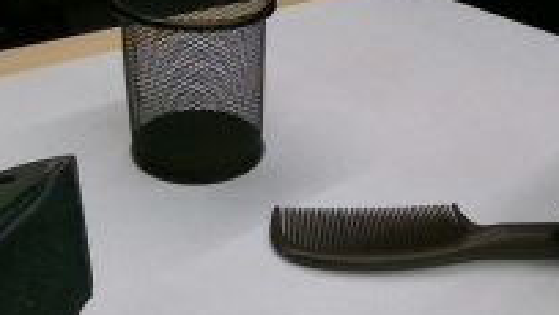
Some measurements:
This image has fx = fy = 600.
**Question:** Which one is farther, camera-wise: point (x=174, y=138) or point (x=23, y=278)?
**Answer:** point (x=174, y=138)

**Question:** Can you estimate how far point (x=102, y=97) is from point (x=154, y=26) (inches)? Digits only.
**Answer:** 6.3

**Question:** What depth does the camera see point (x=280, y=258) at (inches)? Digits only.
**Answer:** 11.9

**Question:** Say the depth of point (x=102, y=97). Report lengths in inches. Digits only.
**Answer:** 17.6

**Question:** Distance of point (x=253, y=299) from the lens (inches)? Digits only.
**Answer:** 10.9

**Question:** Of point (x=154, y=26) and point (x=26, y=157), which has the smaller depth?
**Answer:** point (x=154, y=26)

**Question:** Estimate the real-world distance between point (x=26, y=157) and point (x=23, y=278). Report lengths in inches. Digits only.
**Answer:** 12.6

